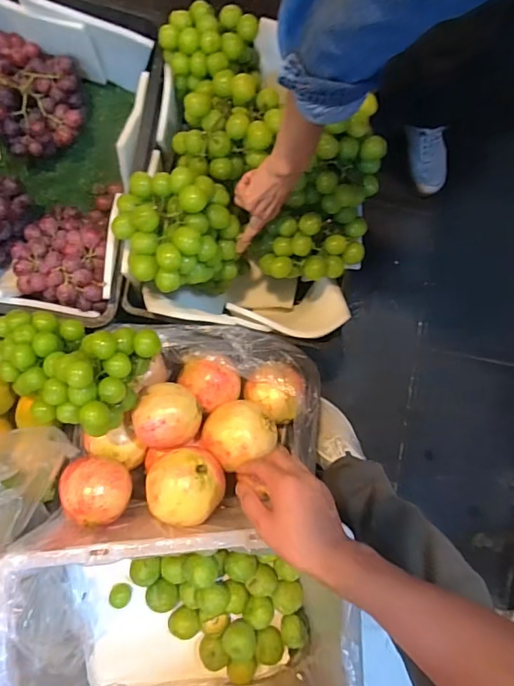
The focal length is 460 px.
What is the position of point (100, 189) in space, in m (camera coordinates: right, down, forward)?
(-0.278, -0.273, 0.798)

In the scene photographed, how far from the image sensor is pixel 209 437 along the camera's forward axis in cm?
60.7

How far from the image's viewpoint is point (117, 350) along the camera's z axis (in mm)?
524

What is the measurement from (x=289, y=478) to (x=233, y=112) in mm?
479

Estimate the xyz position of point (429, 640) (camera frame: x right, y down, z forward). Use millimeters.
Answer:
(139, 240, 382)

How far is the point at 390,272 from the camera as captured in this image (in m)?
1.04

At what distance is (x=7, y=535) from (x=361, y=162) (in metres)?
0.65

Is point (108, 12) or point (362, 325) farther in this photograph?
point (362, 325)

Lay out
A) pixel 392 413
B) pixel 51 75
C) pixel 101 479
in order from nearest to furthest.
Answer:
pixel 101 479
pixel 51 75
pixel 392 413

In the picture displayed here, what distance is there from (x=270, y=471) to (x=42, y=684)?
1.254ft

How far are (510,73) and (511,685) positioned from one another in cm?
120.8

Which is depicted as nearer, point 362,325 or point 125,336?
point 125,336

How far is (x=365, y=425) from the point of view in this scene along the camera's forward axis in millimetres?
1017

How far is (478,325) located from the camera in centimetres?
107.2

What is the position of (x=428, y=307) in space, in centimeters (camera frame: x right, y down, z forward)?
(38.6, -8.0, 105.3)

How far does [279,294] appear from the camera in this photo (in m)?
0.82

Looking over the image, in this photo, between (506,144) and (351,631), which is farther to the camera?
(506,144)

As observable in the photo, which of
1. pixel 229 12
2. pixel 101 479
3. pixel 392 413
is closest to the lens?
pixel 101 479

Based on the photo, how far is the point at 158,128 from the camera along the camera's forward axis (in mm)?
668

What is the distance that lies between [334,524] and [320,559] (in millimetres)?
43

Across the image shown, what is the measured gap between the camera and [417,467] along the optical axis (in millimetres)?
1037

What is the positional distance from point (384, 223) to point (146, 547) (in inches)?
32.80

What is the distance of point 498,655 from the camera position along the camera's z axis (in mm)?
353
